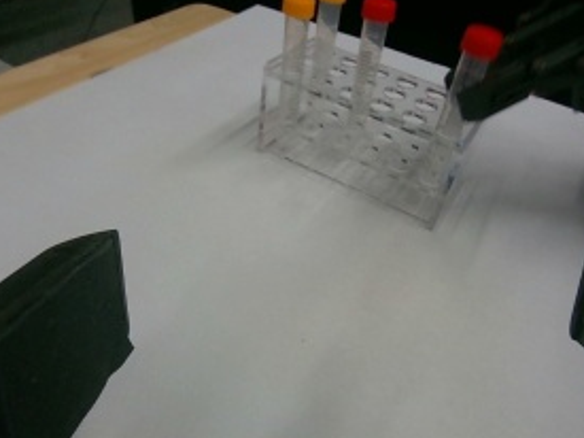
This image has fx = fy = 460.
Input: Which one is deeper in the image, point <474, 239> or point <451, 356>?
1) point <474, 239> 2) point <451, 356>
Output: 1) point <474, 239>
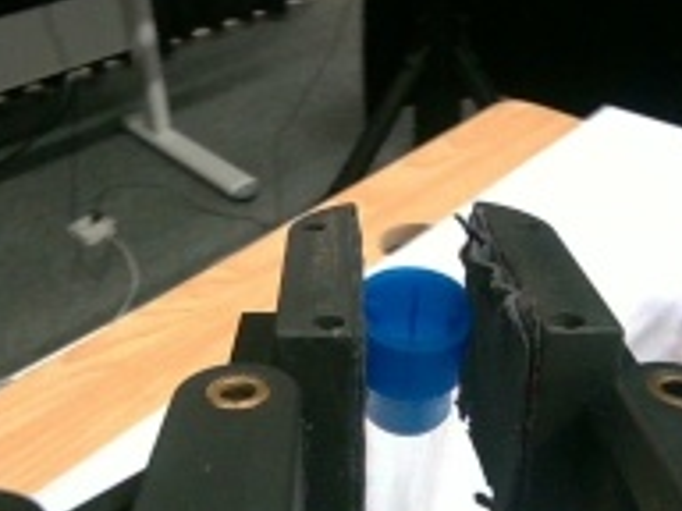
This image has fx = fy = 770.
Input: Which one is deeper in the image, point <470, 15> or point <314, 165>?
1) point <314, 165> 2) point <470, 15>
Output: 1) point <314, 165>
